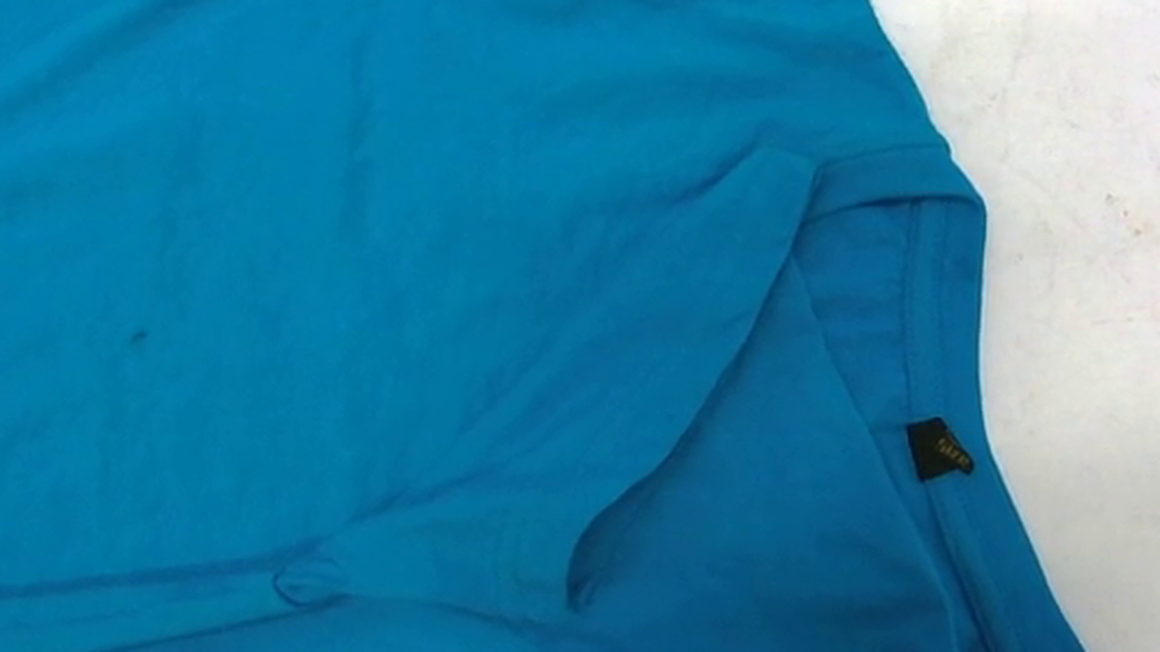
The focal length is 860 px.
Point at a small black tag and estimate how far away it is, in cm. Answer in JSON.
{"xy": [939, 453], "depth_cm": 24.2}
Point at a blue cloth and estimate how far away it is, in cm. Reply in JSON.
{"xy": [450, 222], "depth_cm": 26.3}
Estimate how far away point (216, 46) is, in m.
0.271
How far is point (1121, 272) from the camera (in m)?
0.252
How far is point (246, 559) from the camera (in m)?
0.259
